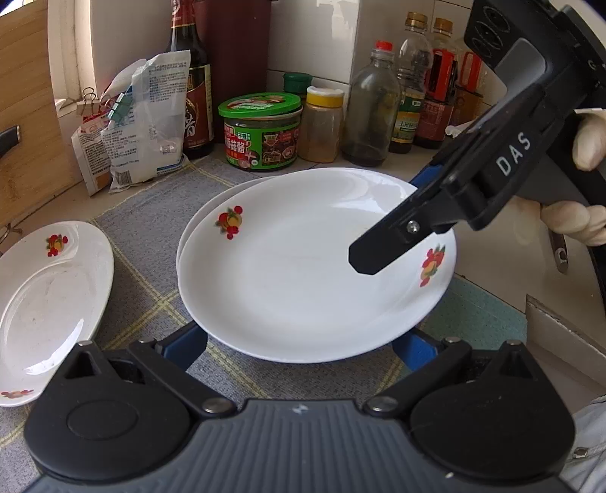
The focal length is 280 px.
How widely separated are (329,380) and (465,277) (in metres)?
0.17

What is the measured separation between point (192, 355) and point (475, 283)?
242 millimetres

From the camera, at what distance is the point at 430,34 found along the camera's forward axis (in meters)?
0.34

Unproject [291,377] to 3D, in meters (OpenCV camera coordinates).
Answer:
(-0.006, 0.074, 0.161)

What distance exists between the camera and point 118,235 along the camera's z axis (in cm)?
23.7

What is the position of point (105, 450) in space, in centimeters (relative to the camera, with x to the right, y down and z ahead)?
(-4.0, 4.0, 3.7)

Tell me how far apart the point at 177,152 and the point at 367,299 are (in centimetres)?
27.7

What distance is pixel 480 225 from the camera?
7.4 cm

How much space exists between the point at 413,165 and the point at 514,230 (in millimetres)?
184

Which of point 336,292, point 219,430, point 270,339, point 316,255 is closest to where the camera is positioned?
point 219,430

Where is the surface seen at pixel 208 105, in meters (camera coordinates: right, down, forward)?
(-0.121, -0.196, 0.320)

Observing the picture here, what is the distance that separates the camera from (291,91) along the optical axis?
1.110 feet

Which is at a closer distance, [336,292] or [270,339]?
[270,339]

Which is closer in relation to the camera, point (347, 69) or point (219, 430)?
point (219, 430)

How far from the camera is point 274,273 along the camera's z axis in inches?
7.29

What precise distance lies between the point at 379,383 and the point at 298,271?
3.57 inches

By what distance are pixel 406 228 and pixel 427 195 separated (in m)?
0.02

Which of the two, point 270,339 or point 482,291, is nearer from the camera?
point 270,339

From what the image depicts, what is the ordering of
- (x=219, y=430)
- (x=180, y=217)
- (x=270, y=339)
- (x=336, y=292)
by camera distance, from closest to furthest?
(x=219, y=430) < (x=270, y=339) < (x=336, y=292) < (x=180, y=217)

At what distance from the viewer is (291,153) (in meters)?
0.34

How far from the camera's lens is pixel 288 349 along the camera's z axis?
0.13 m

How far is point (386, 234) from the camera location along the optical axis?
0.12 m

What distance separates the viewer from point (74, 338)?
152mm
